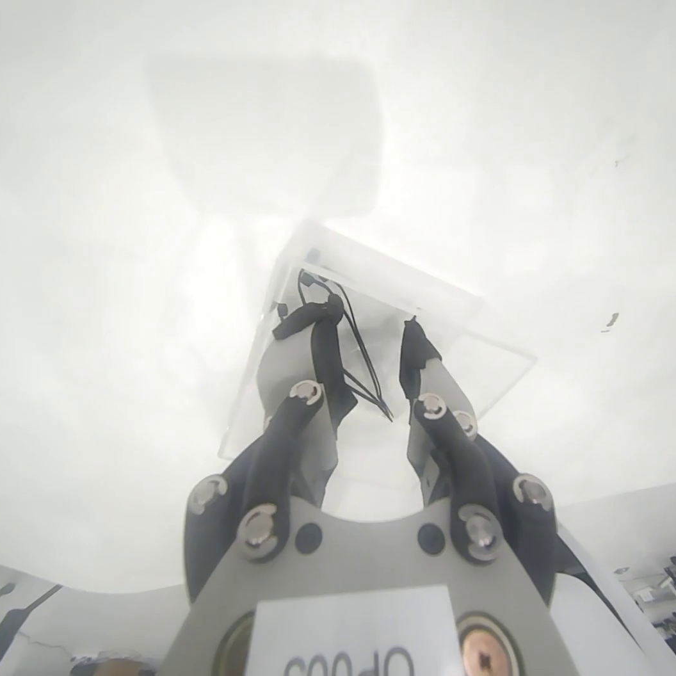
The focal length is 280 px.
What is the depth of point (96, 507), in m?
0.202
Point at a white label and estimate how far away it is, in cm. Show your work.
Position in the image: (394, 632)
Opposite edges: (253, 630), (456, 630)
Apparent size = 456 - 253 = 203 px
True size ≈ 3.4 cm
Depth = focal length × true size / apparent size = 280 × 3.4 / 203 = 4.7 cm
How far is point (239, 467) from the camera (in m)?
0.079
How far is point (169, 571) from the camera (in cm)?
26.7
